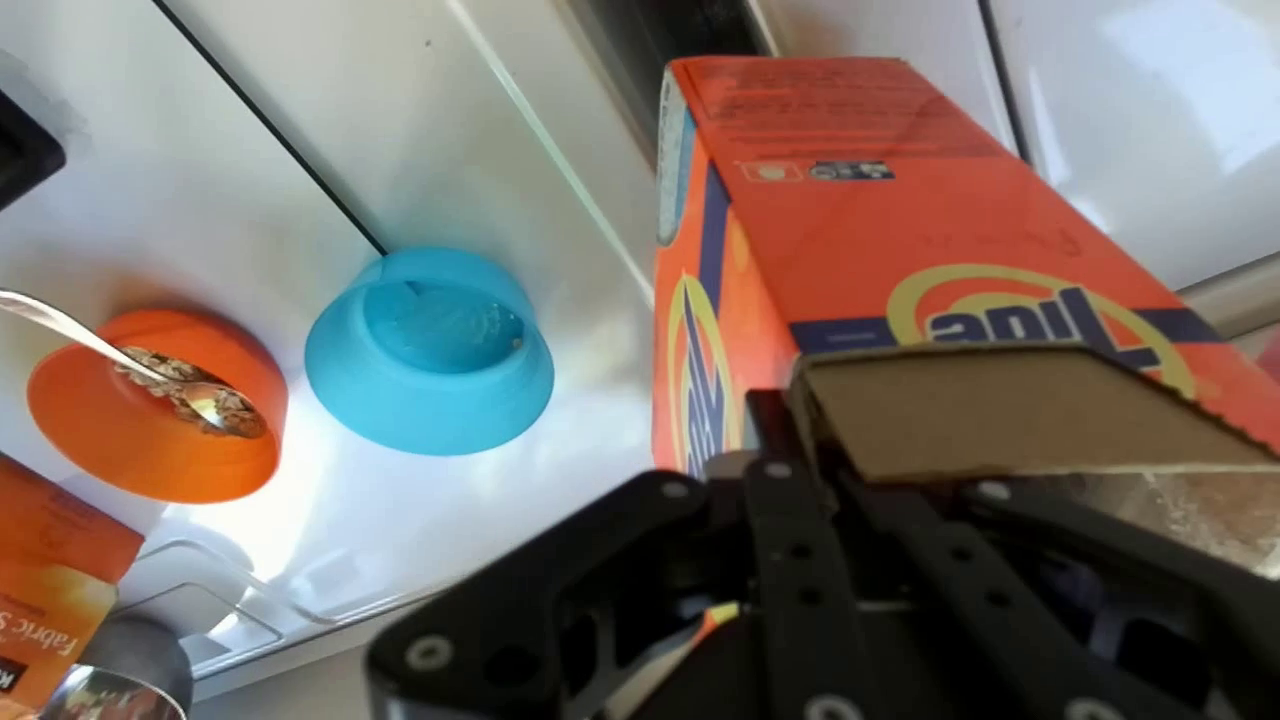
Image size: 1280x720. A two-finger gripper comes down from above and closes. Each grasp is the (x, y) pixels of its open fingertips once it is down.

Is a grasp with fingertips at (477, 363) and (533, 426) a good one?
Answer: Yes

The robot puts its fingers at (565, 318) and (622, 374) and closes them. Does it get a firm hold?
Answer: No

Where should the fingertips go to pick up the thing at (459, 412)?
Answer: [[286, 330], [382, 323]]

